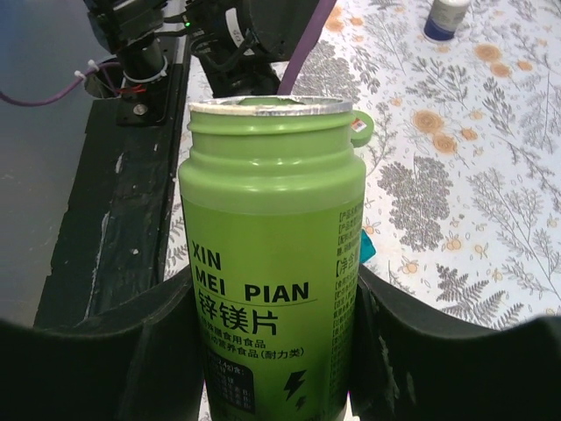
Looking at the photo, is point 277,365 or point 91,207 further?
point 91,207

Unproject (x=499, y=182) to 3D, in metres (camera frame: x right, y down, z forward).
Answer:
(0.266, -0.038, 0.415)

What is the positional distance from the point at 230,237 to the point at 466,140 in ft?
1.510

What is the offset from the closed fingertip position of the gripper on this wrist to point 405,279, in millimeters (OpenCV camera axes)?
(133, 50, 214)

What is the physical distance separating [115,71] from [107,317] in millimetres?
569

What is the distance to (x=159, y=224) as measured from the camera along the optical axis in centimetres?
40.6

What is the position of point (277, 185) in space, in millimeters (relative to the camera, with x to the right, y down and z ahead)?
(-1, -6, 72)

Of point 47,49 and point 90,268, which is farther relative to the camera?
point 47,49

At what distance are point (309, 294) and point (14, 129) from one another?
1.876 ft

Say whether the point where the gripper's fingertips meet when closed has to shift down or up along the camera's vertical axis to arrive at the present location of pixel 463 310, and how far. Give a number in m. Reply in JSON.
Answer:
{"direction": "down", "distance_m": 0.079}

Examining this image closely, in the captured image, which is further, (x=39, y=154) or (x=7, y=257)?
(x=39, y=154)

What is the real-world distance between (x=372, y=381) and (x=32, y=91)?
2.063 ft

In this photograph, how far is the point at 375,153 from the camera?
0.441 metres

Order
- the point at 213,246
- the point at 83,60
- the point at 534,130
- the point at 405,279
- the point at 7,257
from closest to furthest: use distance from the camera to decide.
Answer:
the point at 213,246 → the point at 405,279 → the point at 7,257 → the point at 534,130 → the point at 83,60

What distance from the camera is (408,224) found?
1.291ft

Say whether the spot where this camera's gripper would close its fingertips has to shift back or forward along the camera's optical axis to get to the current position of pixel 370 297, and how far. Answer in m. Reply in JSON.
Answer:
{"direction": "back", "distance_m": 0.054}

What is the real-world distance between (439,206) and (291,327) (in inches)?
14.56

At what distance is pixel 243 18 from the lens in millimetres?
213

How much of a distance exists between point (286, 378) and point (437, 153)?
1.377ft

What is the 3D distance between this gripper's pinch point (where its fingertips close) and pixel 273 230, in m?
0.077

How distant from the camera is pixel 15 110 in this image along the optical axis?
1.637 ft

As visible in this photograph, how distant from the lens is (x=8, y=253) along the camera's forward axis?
394mm

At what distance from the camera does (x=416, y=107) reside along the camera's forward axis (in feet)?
1.563

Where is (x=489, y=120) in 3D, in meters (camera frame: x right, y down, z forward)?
(0.282, -0.127, 0.461)

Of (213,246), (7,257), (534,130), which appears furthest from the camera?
(534,130)

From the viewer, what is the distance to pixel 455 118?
0.464 metres

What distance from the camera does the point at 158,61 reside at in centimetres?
48.8
